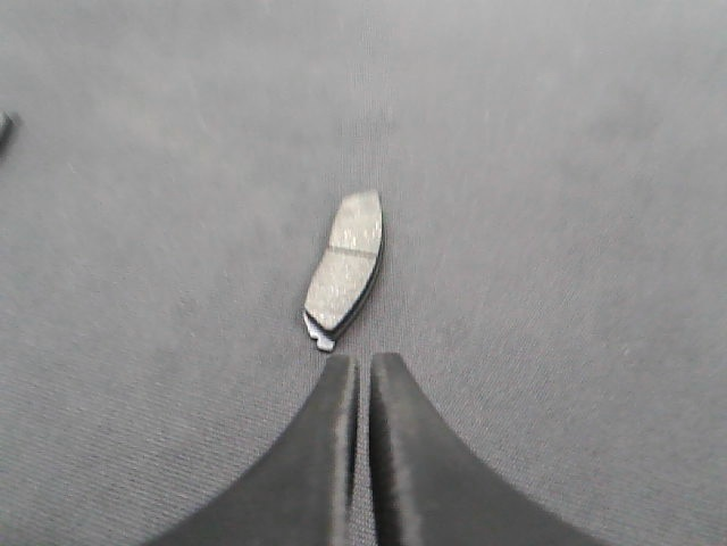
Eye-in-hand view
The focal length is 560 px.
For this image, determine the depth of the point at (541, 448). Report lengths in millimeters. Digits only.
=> 295
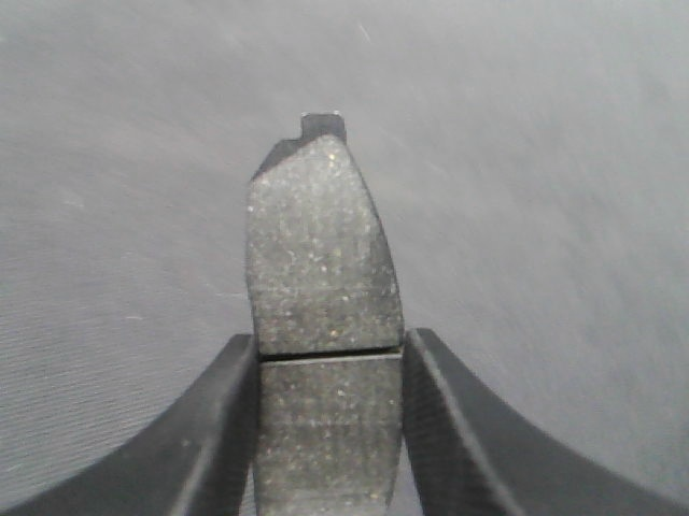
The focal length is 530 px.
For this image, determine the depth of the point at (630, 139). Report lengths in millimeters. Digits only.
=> 529
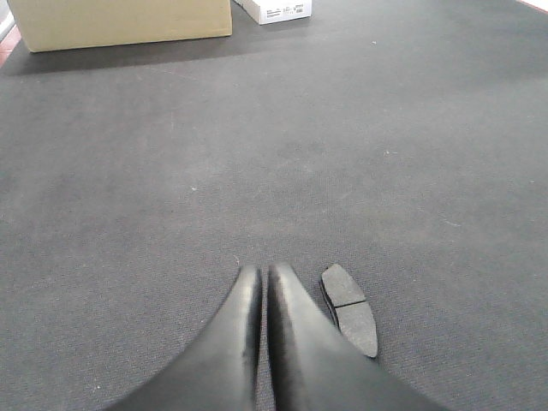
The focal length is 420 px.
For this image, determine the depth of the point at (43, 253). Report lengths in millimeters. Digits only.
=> 475
